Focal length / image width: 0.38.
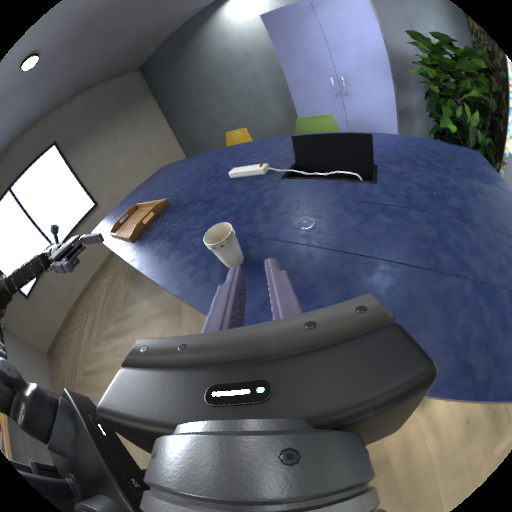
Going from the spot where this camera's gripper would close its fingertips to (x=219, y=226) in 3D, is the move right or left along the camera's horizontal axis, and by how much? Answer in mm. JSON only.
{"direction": "left", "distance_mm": 91}

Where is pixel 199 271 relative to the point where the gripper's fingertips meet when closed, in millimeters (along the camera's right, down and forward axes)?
(-162, 27, 355)

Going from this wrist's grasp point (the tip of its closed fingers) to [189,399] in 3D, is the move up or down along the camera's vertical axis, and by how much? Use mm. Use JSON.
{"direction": "down", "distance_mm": 24}

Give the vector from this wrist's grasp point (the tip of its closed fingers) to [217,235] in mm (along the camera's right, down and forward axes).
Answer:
(-98, -70, 304)

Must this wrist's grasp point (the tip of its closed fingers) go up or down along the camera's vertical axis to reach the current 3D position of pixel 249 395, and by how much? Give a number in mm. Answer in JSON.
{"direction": "down", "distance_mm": 19}

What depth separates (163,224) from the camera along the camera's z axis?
857 millimetres

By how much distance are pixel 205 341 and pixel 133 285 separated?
93.31 inches

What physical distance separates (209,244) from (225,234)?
7.6 cm

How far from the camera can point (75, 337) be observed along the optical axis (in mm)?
1720

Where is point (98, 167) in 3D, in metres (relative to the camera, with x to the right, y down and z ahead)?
(-2.583, -1.451, 2.196)

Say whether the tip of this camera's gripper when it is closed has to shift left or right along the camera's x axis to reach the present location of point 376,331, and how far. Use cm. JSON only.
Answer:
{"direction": "right", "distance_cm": 3.9}

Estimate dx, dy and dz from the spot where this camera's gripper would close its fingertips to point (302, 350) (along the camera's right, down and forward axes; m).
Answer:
(0.015, 0.013, -0.130)

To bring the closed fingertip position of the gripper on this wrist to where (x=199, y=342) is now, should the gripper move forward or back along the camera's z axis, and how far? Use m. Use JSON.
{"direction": "back", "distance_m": 0.116}

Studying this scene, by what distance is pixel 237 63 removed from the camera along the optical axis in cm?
162.6

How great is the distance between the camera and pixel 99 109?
1799mm

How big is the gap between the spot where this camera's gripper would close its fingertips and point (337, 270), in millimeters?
273

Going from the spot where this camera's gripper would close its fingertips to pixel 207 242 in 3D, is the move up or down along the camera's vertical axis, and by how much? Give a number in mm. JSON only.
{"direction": "up", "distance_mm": 50}

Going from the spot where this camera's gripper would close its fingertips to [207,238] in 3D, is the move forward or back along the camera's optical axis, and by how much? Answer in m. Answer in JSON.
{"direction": "forward", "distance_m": 0.282}

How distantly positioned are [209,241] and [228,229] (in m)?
0.056

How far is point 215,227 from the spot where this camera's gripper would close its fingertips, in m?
0.321
